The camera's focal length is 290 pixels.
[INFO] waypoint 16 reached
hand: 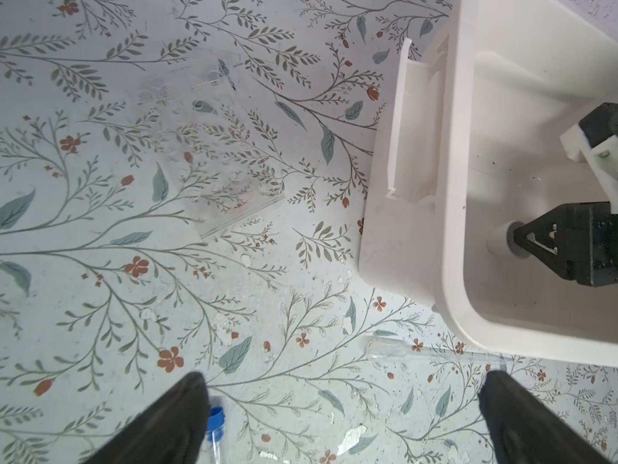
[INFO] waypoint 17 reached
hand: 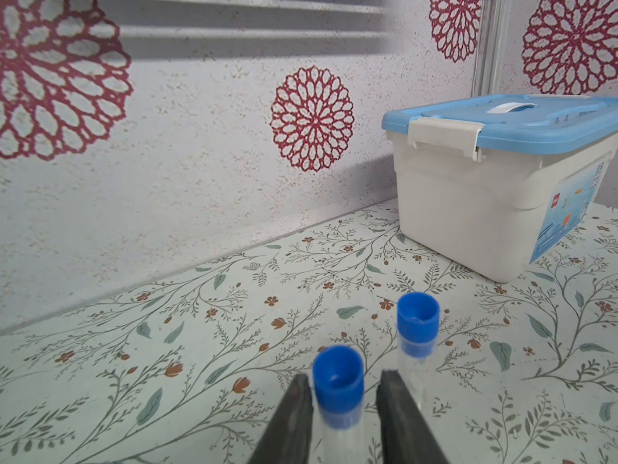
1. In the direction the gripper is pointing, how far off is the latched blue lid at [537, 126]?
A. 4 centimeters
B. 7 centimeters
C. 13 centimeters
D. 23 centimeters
D. 23 centimeters
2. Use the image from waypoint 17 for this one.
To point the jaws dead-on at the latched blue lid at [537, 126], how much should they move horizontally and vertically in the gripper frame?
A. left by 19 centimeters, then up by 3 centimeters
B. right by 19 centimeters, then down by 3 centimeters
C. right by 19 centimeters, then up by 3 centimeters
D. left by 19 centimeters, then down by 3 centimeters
C. right by 19 centimeters, then up by 3 centimeters
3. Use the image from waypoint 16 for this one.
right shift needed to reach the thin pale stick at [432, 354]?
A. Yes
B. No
A. Yes
